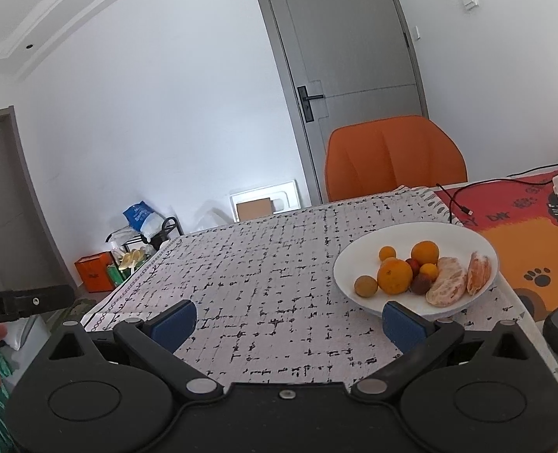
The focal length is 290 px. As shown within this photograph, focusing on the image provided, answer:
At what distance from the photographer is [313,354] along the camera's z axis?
0.908 ft

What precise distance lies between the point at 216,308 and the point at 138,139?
1.952 meters

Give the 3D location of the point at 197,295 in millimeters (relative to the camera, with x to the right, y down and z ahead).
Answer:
(-134, 111, 451)

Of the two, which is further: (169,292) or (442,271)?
(169,292)

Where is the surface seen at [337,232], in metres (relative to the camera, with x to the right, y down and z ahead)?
(0.107, 0.010, 0.524)

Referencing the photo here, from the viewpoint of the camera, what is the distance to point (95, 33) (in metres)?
1.589

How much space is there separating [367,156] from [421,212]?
0.425 m

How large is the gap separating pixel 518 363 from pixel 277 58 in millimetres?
1908

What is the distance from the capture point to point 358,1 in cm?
138.9

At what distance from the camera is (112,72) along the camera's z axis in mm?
1719

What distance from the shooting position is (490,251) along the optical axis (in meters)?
0.278

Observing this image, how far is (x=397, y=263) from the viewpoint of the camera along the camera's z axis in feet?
1.024

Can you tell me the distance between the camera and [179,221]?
2.136 metres

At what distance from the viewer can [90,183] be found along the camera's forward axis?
2.092m

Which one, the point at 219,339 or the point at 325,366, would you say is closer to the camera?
the point at 325,366

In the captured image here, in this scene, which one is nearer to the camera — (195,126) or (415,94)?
(415,94)

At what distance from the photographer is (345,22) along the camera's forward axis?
146.4cm

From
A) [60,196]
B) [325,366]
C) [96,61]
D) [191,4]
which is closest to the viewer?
[325,366]

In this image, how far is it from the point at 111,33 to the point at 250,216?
1851 mm

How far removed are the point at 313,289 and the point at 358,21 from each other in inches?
70.78

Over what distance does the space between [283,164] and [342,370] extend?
5.639 feet

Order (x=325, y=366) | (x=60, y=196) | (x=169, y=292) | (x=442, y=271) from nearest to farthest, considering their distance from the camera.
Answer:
1. (x=325, y=366)
2. (x=442, y=271)
3. (x=169, y=292)
4. (x=60, y=196)

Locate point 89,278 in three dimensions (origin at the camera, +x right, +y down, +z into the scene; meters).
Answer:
(-1.795, 0.480, 2.295)
